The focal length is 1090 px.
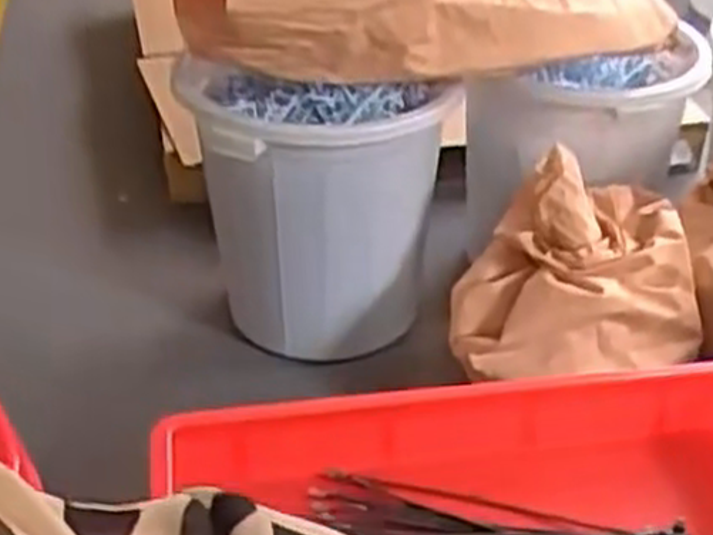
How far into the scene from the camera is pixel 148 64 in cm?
259.6

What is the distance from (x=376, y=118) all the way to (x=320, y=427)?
29.45 inches

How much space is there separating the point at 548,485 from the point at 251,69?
805 millimetres

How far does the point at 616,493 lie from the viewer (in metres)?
1.077

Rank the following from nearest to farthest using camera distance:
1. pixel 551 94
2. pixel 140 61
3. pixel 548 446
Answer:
1. pixel 548 446
2. pixel 551 94
3. pixel 140 61

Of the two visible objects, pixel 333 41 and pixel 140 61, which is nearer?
pixel 333 41

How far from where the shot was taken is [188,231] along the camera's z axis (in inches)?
91.72

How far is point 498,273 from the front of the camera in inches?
66.96

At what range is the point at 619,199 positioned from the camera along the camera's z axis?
5.592ft

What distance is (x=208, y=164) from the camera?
2125 millimetres

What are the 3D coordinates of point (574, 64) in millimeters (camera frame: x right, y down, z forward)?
(362, -337, 1802)

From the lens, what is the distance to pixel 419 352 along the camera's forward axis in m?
1.905

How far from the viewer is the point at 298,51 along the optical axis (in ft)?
5.045

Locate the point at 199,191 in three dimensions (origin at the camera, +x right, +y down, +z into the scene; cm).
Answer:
(-31.0, -15.1, 226.5)

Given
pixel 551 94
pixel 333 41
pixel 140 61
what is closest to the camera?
pixel 333 41

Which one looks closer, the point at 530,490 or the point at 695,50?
the point at 530,490

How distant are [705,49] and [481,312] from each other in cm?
65.6

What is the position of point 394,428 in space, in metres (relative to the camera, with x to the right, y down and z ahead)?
(0.036, 0.150, 1.002)

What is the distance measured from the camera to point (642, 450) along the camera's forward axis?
3.491ft

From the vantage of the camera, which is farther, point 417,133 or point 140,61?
point 140,61

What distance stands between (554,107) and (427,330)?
1.453 feet

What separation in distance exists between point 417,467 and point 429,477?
22 millimetres

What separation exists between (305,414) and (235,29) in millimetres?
656
